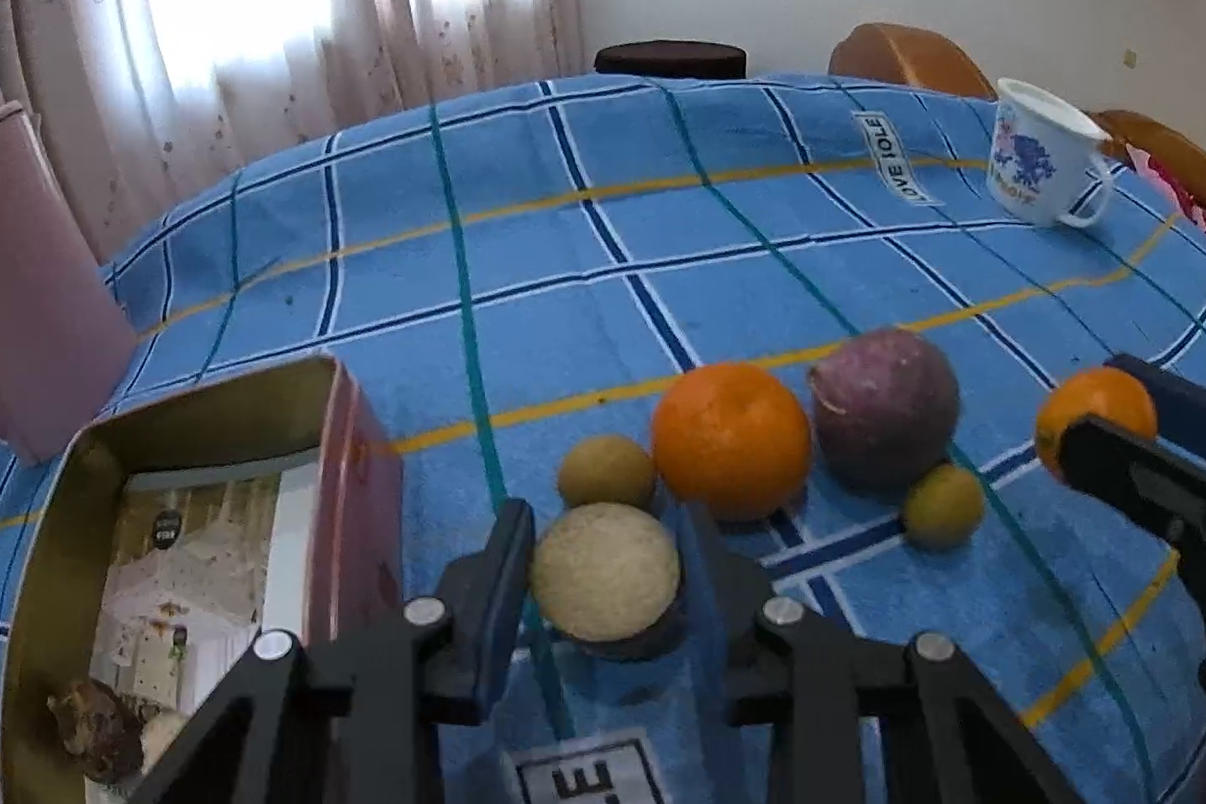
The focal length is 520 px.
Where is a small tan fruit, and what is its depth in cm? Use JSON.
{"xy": [608, 472], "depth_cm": 13.9}
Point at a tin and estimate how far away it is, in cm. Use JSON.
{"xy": [200, 416], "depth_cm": 15.0}
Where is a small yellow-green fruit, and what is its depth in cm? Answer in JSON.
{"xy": [944, 506], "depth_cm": 12.3}
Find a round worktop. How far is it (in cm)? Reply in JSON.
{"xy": [704, 248], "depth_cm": 25.3}
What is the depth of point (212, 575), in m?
0.136
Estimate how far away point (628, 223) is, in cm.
27.6
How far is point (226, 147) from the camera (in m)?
0.758
